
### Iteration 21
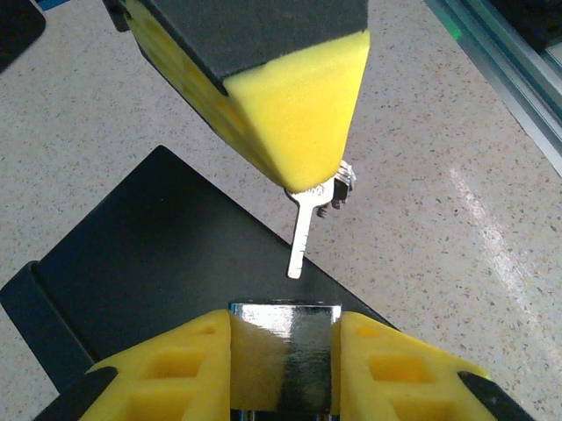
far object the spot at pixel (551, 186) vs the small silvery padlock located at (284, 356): The spot at pixel (551, 186)

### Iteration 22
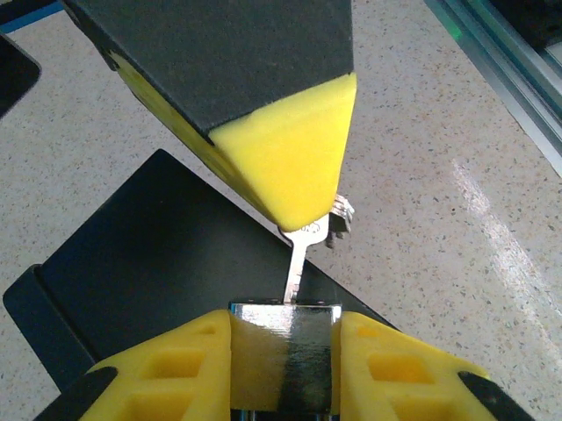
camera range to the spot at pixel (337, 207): 105 mm
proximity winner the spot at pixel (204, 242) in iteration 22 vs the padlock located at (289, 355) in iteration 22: The padlock located at (289, 355) in iteration 22

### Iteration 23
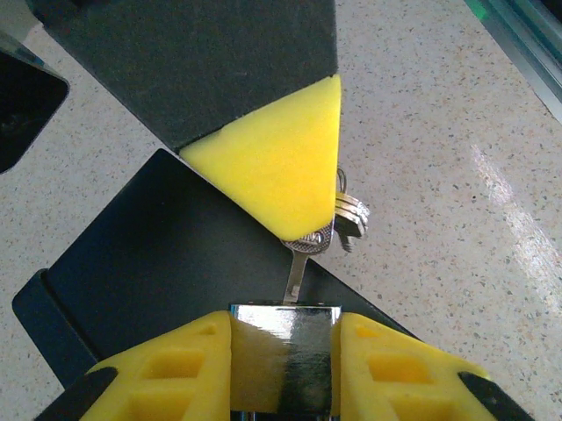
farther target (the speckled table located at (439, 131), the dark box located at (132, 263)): The speckled table
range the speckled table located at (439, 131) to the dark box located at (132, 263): 278 mm
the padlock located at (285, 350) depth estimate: 83 mm
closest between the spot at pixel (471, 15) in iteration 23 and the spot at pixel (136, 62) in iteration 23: The spot at pixel (136, 62) in iteration 23

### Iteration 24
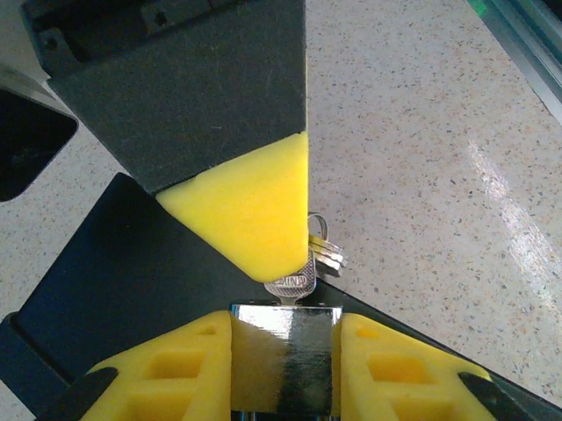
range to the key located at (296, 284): 93 mm

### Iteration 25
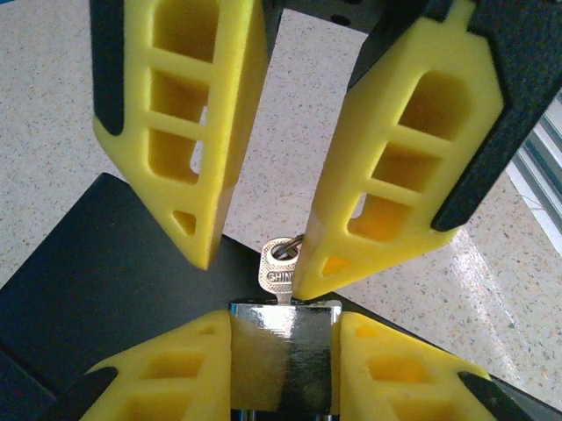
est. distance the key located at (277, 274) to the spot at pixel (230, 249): 33 mm
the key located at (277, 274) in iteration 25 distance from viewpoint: 94 mm

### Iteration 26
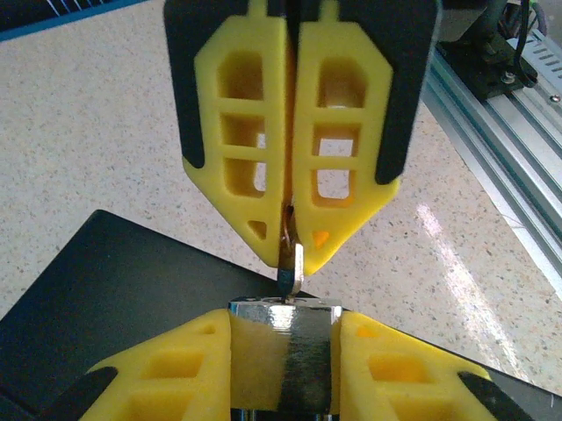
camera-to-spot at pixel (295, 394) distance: 81 mm
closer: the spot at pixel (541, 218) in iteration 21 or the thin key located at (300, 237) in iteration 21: The thin key located at (300, 237) in iteration 21
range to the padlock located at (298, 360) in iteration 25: 83 mm
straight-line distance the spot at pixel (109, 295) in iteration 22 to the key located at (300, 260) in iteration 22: 73 mm
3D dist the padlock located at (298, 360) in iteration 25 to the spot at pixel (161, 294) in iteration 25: 55 mm
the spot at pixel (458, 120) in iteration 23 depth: 300 mm
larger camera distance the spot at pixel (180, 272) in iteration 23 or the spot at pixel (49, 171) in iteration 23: The spot at pixel (49, 171) in iteration 23
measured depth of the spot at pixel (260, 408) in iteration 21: 80 mm
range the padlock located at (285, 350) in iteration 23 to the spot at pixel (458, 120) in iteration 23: 291 mm
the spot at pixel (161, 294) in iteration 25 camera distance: 114 mm
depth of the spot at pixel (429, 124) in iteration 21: 317 mm
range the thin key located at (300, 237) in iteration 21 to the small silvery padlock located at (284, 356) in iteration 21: 31 mm
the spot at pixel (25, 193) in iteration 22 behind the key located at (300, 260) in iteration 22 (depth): 292 mm
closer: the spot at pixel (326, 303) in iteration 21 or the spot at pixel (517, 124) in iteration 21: The spot at pixel (326, 303) in iteration 21
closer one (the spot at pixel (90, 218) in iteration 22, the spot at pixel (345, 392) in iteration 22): The spot at pixel (345, 392) in iteration 22
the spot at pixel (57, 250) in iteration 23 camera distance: 358 mm
